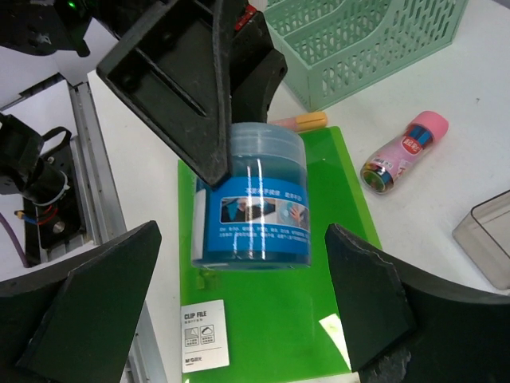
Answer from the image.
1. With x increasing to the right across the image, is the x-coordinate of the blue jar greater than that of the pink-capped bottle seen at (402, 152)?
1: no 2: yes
1
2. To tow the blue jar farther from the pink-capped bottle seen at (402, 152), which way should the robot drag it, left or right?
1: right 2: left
2
